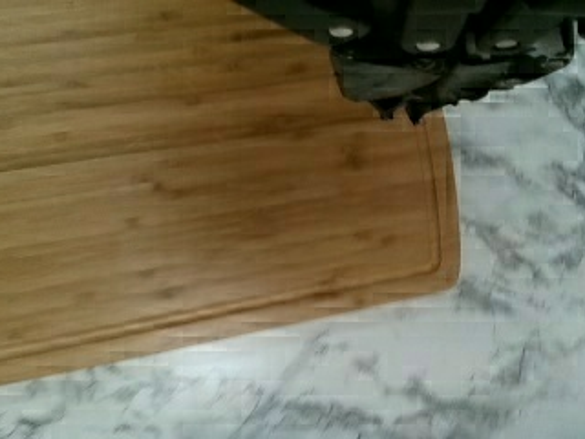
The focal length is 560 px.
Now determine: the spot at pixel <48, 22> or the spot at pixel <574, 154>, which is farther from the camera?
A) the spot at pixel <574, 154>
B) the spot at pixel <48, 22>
A)
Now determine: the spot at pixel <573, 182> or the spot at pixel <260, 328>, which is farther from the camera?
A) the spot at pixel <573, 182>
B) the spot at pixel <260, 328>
A)
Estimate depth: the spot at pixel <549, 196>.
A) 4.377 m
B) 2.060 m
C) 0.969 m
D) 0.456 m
D)
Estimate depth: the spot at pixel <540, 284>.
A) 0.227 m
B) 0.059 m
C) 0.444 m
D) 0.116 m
C)
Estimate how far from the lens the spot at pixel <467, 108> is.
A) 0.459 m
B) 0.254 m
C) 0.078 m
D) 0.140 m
A)
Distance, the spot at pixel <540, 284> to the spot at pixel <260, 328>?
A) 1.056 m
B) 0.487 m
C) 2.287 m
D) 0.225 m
D)
